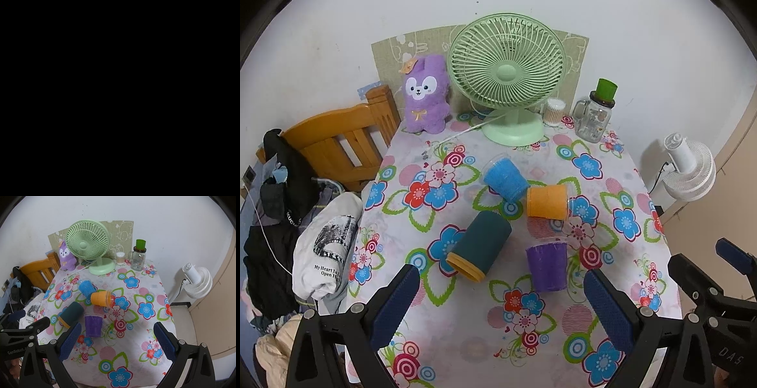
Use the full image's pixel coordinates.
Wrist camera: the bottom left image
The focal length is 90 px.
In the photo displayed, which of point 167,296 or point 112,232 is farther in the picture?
point 167,296

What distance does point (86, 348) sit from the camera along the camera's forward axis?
0.966 feet

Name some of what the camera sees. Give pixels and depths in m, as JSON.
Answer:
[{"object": "purple cup", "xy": [94, 326], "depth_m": 0.291}, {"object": "blue cup", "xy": [86, 288], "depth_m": 0.393}, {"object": "orange cup", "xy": [101, 298], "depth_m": 0.354}]

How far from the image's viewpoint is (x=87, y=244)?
0.331m

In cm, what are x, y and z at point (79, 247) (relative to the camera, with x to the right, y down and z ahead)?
(-16.8, -22.3, 33.9)

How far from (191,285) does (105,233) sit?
2.314 feet

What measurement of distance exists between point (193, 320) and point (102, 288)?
1456mm

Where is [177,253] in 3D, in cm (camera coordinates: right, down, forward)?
(47.6, -34.3, 54.5)

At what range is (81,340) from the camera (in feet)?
1.022

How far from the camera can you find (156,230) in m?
0.427

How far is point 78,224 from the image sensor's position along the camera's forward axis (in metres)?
0.257

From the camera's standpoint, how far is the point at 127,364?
0.259 metres

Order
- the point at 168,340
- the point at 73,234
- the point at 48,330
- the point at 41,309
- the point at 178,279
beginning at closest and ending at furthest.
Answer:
the point at 168,340
the point at 73,234
the point at 48,330
the point at 41,309
the point at 178,279

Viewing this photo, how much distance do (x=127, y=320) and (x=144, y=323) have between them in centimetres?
7.0

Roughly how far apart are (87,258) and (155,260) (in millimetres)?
499

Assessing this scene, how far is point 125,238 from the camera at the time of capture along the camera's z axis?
50.1 centimetres

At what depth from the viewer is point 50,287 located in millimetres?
488

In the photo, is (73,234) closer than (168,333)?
No
